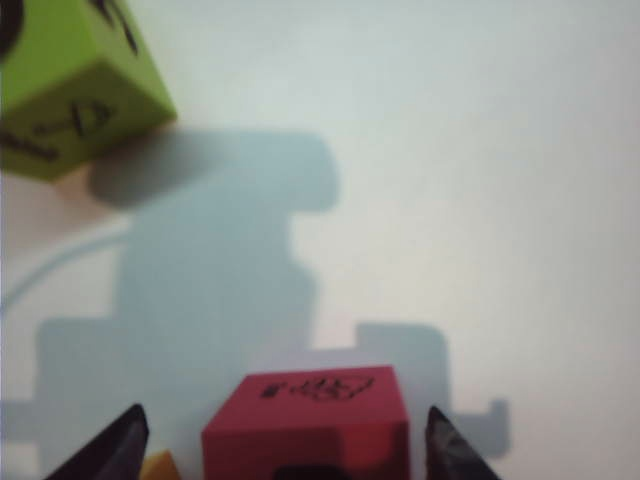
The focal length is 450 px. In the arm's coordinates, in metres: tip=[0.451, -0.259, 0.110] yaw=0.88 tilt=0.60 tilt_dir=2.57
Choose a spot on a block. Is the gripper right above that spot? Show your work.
Block: pixel (308, 423)
Where the gripper would land: (304, 387)
Error right in the picture ~ 0.004 m
Error up in the picture ~ -0.005 m
Picture right, in the arm's axes = (cos(yaw), sin(yaw)) = (cos(0.88), sin(0.88)) = (0.637, 0.771)
Picture up, in the arm's axes = (-sin(yaw), cos(yaw)) = (-0.771, 0.637)
Move = error right * picture right + error up * picture up = 0.004 * (0.637, 0.771) + (-0.005) * (-0.771, 0.637) = (0.006, 0.000) m
New position = tip + move = (0.451, -0.259) + (0.006, 0.000) = (0.457, -0.259) m
Distance to move = sqrt(0.006**2 + 0.000**2) = 0.006 m
Lined up (within 0.02 m)? 0.006 < 0.02, so yes
